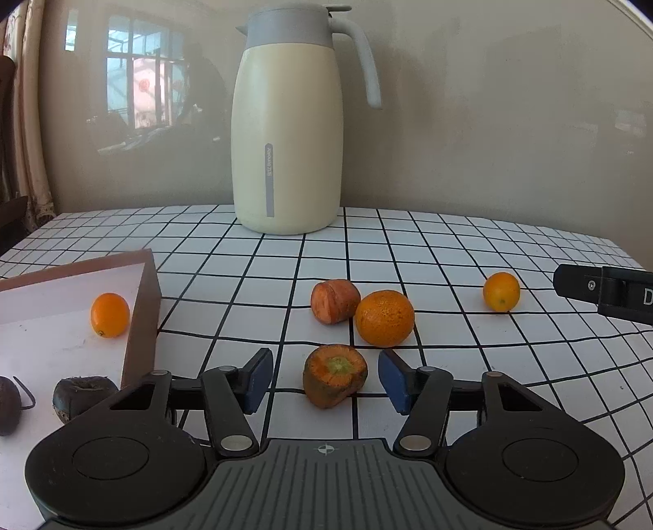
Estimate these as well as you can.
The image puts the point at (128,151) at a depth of 416 mm.
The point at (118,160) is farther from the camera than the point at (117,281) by 218 mm.
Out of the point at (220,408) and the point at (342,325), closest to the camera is the point at (220,408).
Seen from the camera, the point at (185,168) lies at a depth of 435 mm.
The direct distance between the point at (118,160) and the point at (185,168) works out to 146 mm.
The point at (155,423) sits 61 mm from the camera.
